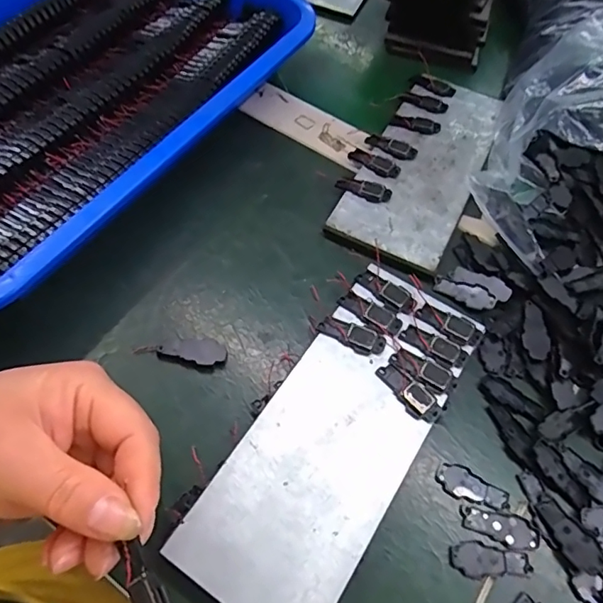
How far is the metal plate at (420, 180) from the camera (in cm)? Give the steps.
Edge pixels: (459, 87), (383, 256)
Real size: about 13.9 cm
Size in pixels = sqrt((459 - 383)^2 + (256 - 87)^2) = 185 px
Focal length: about 500 px
Depth = focal length * real size / size in pixels = 500 * 13.9 / 185 = 37.6 cm
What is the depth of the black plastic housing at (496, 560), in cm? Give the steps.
Edge pixels: (450, 561), (527, 556)
Real size: about 3.9 cm
Size in pixels = sqrt((527 - 450)^2 + (561 - 556)^2) = 77 px
Depth = focal length * real size / size in pixels = 500 * 3.9 / 77 = 25.3 cm
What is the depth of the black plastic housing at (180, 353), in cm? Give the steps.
Edge pixels: (133, 353), (227, 353)
Real size: about 5.5 cm
Size in pixels = 227 - 133 = 94 px
Depth = focal length * real size / size in pixels = 500 * 5.5 / 94 = 29.3 cm
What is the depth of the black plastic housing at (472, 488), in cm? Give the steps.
Edge pixels: (439, 466), (506, 508)
Real size: about 4.2 cm
Size in pixels = sqrt((506 - 439)^2 + (508 - 466)^2) = 79 px
Depth = focal length * real size / size in pixels = 500 * 4.2 / 79 = 26.6 cm
